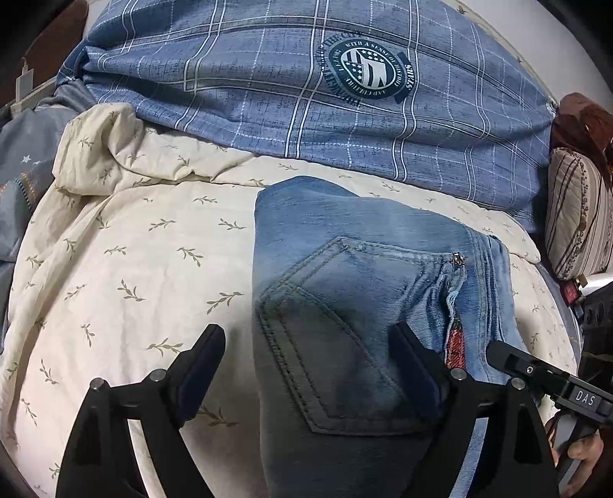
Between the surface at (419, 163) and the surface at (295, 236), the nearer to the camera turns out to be the surface at (295, 236).
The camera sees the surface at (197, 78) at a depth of 0.206 m.
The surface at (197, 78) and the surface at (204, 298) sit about 0.273 m from each other.
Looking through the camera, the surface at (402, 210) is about 0.149 m away.
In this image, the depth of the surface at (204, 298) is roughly 0.149 m.
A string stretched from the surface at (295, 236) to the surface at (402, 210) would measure 0.077 m.
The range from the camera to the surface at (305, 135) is 0.282 m.
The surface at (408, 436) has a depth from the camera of 0.076 m.
